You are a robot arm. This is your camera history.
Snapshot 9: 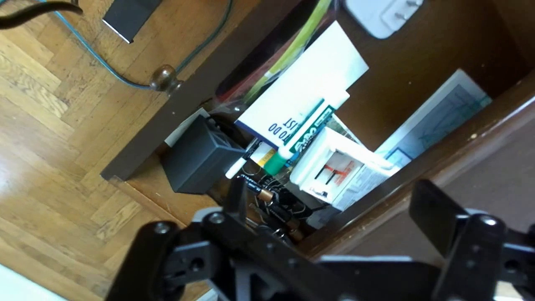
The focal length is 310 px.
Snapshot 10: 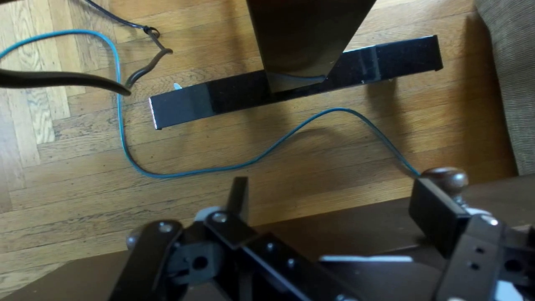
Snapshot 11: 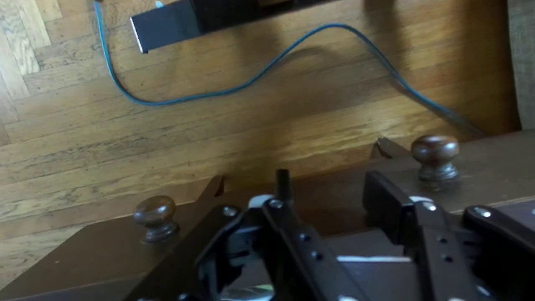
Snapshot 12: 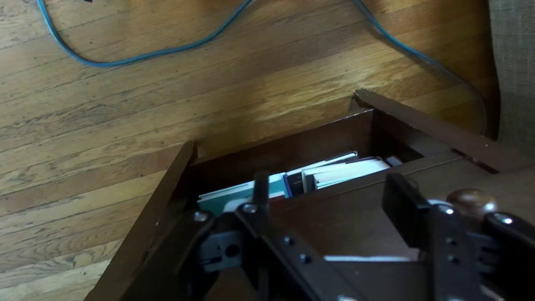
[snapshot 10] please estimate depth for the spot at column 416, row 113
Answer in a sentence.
Looking through the camera, the spot at column 416, row 113 is about 75.5 centimetres away.
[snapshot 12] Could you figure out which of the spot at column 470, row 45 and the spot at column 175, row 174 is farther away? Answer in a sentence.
Out of the spot at column 470, row 45 and the spot at column 175, row 174, the one further from the camera is the spot at column 470, row 45.
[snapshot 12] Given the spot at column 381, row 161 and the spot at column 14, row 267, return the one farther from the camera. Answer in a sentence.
In terms of distance to the camera, between the spot at column 381, row 161 and the spot at column 14, row 267 the larger belongs to the spot at column 14, row 267.
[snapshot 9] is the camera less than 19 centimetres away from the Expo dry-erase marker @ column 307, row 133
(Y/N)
N
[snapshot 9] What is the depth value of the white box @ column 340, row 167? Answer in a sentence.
The camera sees the white box @ column 340, row 167 at a depth of 32.2 centimetres.
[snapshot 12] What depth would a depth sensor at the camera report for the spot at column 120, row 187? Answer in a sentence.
Measured from the camera, the spot at column 120, row 187 is 80.0 centimetres away.
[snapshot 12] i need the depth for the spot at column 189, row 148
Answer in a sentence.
The scene depth at the spot at column 189, row 148 is 70.2 centimetres.
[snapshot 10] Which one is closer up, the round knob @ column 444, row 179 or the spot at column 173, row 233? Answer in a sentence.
Of the two, the round knob @ column 444, row 179 and the spot at column 173, row 233, the one nearest the camera is the spot at column 173, row 233.
